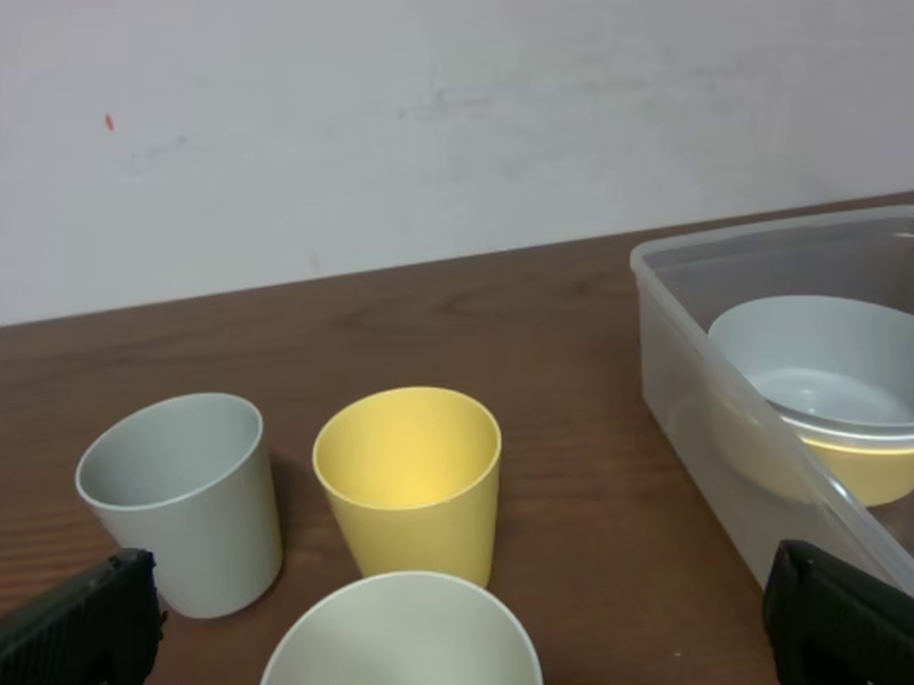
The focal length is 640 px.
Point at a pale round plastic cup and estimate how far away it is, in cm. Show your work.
Position in the image: (173, 476)
Opposite edges: (137, 412), (269, 584)
Size in the image = sqrt((269 - 137)^2 + (584 - 412)^2) = 217 px
Real size: about 10.1 cm
Depth = focal length * real size / size in the image = 640 * 10.1 / 217 = 29.8 cm
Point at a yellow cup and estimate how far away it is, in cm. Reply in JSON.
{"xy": [408, 449], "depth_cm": 30.0}
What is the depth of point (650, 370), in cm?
37.1
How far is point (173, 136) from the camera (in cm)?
51.4
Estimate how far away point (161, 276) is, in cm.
57.4
